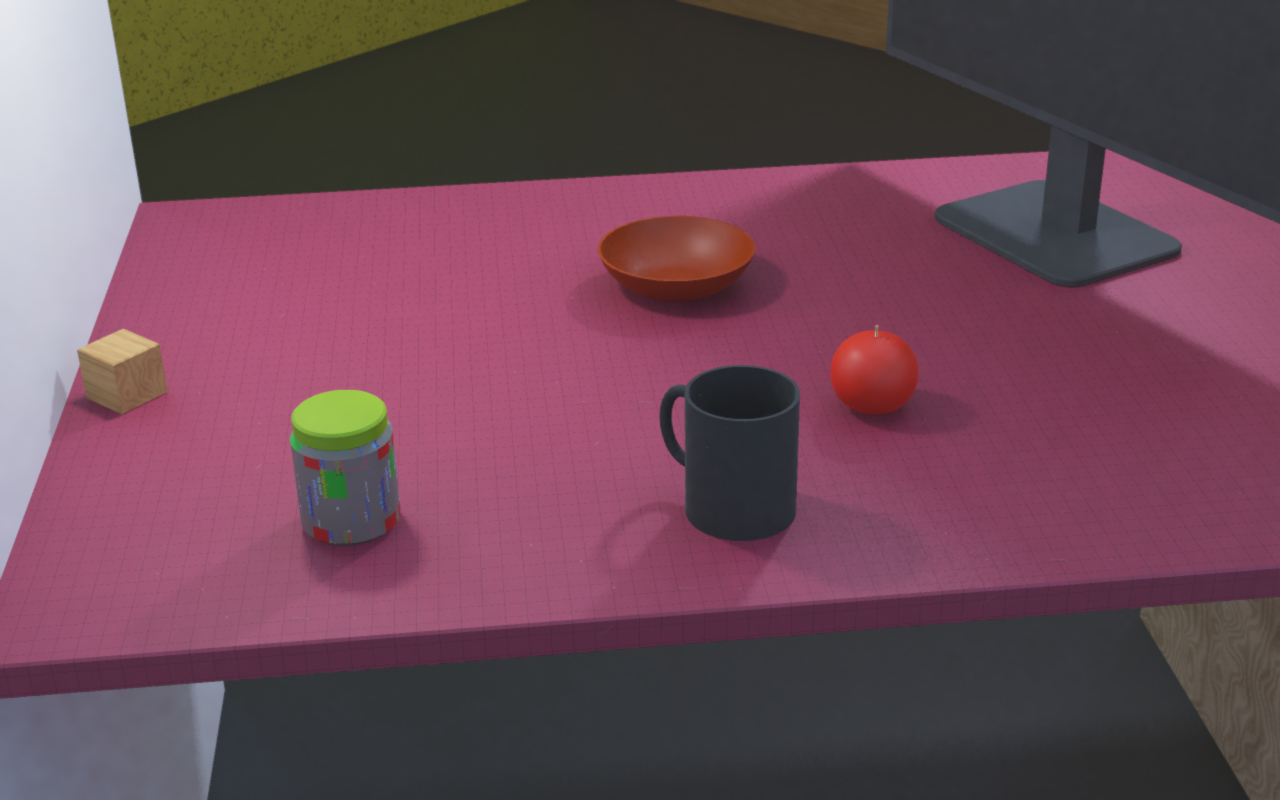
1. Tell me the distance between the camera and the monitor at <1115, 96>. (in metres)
It's about 1.68 metres away.
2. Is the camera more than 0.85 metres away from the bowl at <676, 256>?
Yes.
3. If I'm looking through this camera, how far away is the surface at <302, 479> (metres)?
1.31 metres, roughly.
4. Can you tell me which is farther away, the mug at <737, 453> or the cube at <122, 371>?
I'd go with the cube.
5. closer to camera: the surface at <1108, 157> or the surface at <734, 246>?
It's the surface at <734, 246>.
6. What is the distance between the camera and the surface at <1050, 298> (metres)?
1.68 metres.
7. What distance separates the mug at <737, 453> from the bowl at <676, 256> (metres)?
My estimate is 0.51 metres.
